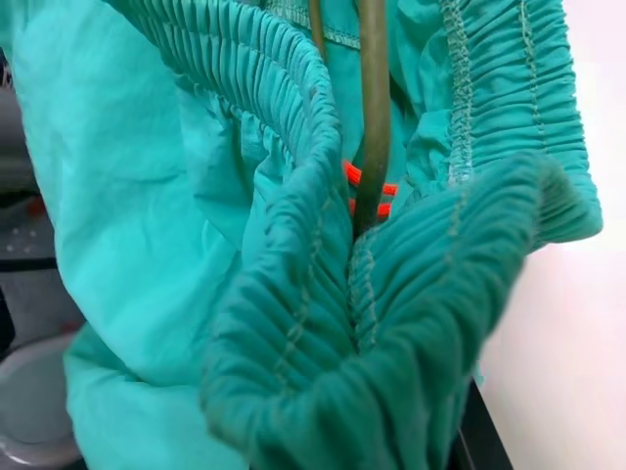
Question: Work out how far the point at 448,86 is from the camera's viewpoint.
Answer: Approximately 101 mm.

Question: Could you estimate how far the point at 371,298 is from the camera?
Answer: The point at 371,298 sits about 69 mm away.

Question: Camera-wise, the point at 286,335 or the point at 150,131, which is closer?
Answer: The closer one is the point at 286,335.

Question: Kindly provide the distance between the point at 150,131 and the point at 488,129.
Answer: The distance is about 109 mm.

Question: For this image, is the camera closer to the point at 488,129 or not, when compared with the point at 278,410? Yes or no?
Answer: no

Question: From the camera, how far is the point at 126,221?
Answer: I'd say 132 mm.

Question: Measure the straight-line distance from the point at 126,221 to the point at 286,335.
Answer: Looks like 90 mm.

